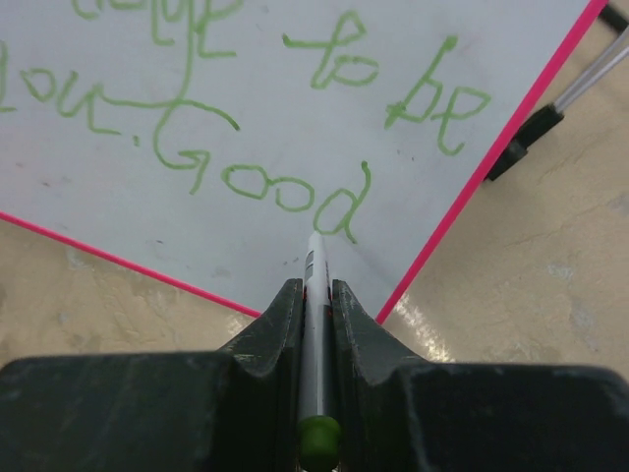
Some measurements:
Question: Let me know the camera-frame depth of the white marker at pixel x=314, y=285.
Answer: The white marker at pixel x=314, y=285 sits about 14 cm away.

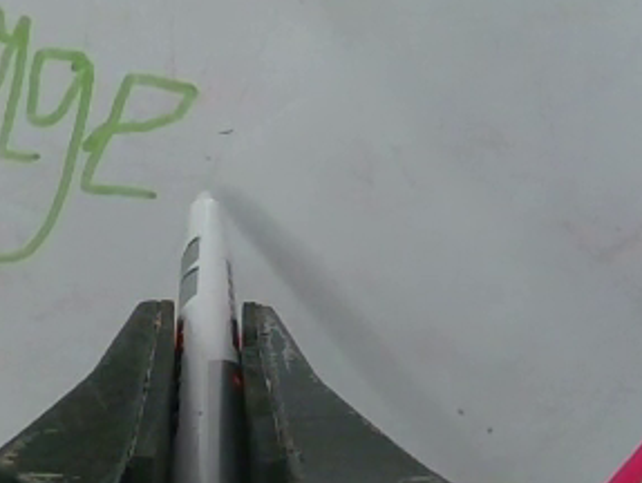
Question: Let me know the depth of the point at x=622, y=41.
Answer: The point at x=622, y=41 sits about 19 cm away.

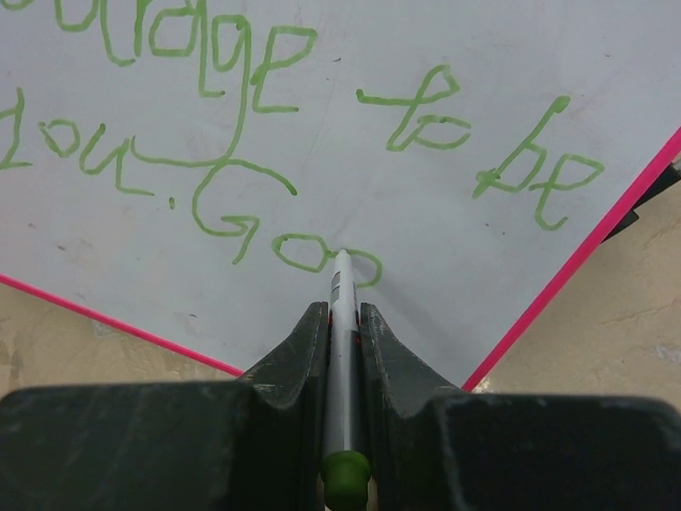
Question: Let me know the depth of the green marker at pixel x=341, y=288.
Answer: The green marker at pixel x=341, y=288 sits about 16 cm away.

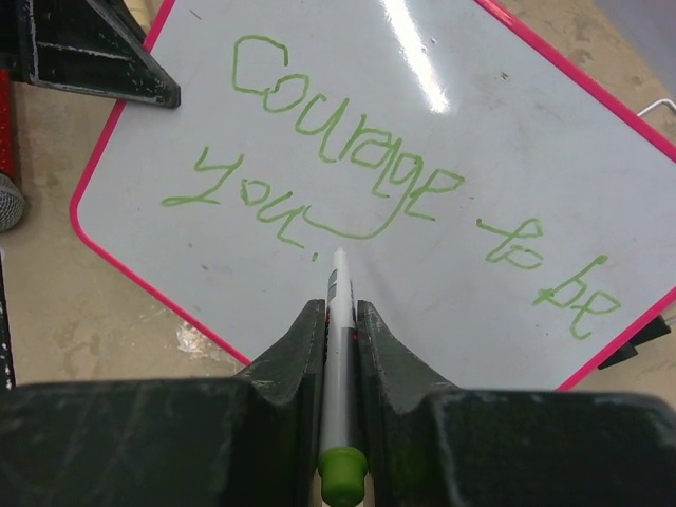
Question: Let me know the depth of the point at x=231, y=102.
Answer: The point at x=231, y=102 sits about 26 cm away.

